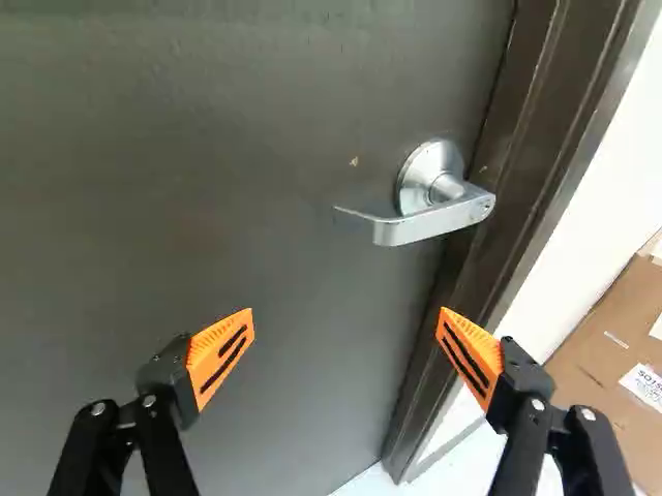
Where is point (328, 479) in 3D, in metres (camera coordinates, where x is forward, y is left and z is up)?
(0.650, 0.032, -0.602)

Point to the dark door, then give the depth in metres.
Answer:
(208, 226), 0.183 metres

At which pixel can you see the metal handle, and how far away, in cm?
[429, 224], 19.6 cm

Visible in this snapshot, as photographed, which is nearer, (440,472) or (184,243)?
(184,243)

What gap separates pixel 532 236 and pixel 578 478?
0.756ft

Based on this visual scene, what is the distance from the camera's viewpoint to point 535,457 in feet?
0.272

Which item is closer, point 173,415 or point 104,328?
point 173,415

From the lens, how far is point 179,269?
0.189 meters

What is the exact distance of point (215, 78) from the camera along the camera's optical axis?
143mm

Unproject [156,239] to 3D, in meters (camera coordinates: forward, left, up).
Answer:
(0.172, 0.129, 0.012)

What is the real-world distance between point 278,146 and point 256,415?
0.342m

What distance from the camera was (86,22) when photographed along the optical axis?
0.109m

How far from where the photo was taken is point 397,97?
0.202m

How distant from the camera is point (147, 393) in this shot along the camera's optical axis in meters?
0.100

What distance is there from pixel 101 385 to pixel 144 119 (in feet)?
0.731

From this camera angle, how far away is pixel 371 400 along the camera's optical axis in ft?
1.665

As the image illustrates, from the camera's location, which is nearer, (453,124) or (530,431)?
(530,431)

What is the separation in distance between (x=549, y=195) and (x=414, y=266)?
0.159m

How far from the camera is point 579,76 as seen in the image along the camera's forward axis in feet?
0.622
